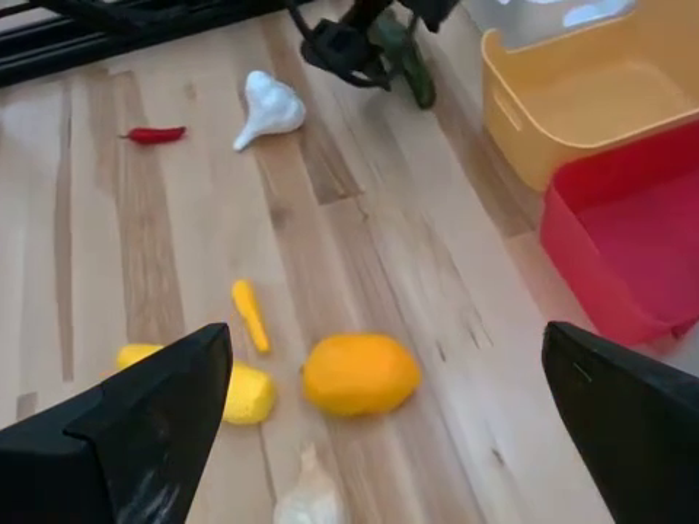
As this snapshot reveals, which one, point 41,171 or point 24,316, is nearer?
point 24,316

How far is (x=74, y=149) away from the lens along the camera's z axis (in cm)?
47.6

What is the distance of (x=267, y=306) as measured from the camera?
0.37 meters

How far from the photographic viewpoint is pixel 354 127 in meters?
0.46

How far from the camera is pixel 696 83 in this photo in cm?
41.6

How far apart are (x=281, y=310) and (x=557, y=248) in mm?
213

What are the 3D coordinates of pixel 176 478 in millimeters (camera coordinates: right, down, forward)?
(-30, 37, 80)

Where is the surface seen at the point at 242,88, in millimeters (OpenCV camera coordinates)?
(-113, -184, 498)

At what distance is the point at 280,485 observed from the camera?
0.31m

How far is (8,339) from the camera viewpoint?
14.80 inches

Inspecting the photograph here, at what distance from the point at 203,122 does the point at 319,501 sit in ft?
1.22

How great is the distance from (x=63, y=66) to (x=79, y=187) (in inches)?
7.42

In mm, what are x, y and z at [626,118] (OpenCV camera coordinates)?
(251, -130, 428)

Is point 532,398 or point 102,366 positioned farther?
point 102,366

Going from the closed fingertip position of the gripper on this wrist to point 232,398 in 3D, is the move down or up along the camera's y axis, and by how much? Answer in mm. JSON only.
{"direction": "down", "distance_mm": 70}

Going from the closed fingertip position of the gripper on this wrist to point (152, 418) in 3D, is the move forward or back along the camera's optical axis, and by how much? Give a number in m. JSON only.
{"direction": "back", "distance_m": 0.038}

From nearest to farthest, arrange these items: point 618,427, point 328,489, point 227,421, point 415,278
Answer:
point 618,427, point 328,489, point 227,421, point 415,278

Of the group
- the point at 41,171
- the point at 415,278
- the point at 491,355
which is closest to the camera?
the point at 491,355

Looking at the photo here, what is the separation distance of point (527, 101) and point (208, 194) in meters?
0.31

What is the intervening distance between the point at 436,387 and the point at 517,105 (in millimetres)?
214

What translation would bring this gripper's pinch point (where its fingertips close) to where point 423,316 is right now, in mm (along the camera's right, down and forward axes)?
(46, 22, 248)

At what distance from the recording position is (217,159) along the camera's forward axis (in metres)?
0.45

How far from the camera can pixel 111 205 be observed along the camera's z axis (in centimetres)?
43.5

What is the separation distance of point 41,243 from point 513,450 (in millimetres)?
425

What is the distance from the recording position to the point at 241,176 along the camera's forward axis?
43.9 centimetres

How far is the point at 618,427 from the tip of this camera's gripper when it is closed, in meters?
0.05

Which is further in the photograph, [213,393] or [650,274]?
[650,274]
